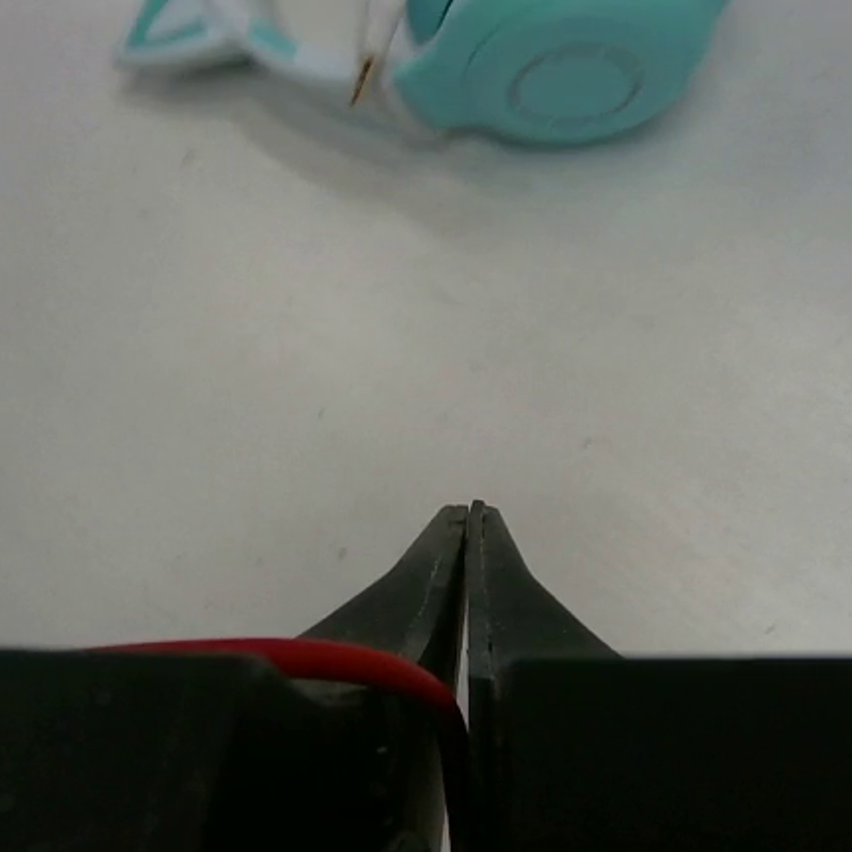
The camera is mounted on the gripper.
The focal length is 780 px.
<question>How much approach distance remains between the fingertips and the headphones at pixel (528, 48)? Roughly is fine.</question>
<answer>Roughly 10 centimeters</answer>
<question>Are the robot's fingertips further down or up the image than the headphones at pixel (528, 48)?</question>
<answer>Down</answer>
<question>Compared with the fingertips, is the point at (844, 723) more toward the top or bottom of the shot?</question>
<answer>Bottom</answer>
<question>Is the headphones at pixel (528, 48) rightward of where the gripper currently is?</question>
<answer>Yes</answer>
